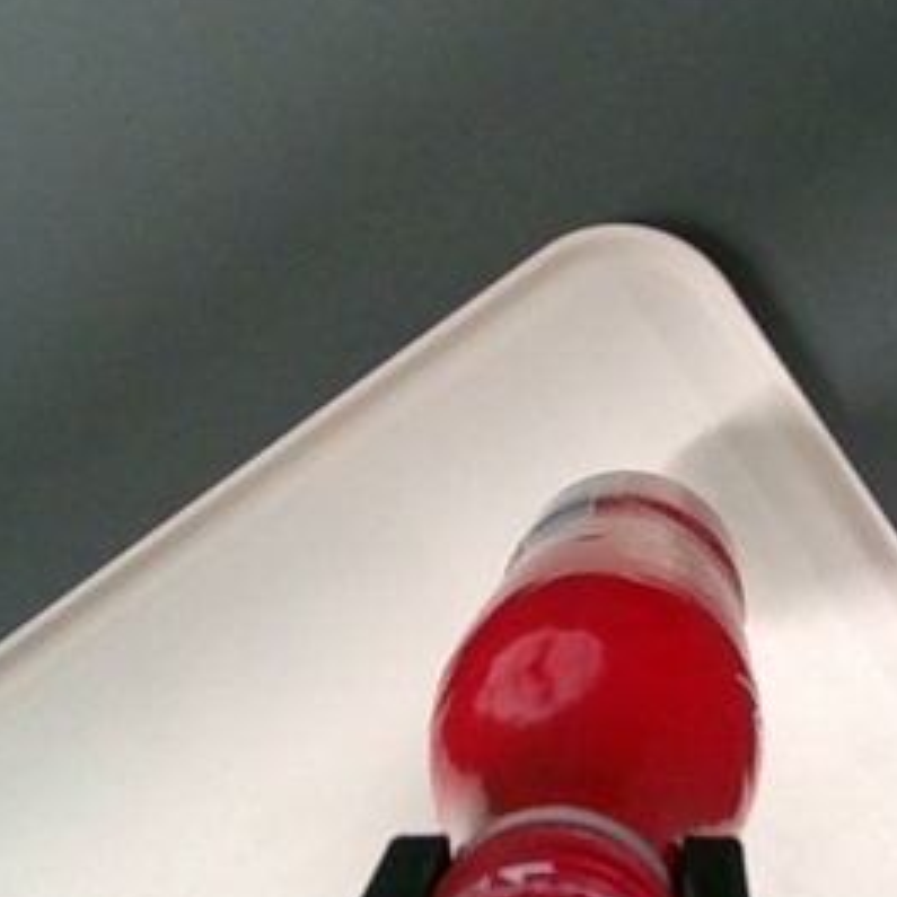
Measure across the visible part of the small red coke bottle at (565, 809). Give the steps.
Actual size ≈ 3.8 cm
Edges: (439, 802), (740, 821)
Size in pixels = √((740 - 439)² + (821 - 802)²) = 302 px
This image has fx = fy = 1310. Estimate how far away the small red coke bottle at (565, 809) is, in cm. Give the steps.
Distance from the camera = focal length × actual size / size in pixels = 1310 × 3.8 / 302 = 16.5 cm
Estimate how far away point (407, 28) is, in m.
0.34
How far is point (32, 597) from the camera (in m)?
0.37
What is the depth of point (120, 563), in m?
0.37
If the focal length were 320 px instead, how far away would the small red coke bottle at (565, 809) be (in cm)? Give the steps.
Distance from the camera = focal length × actual size / size in pixels = 320 × 3.8 / 302 = 4.0 cm
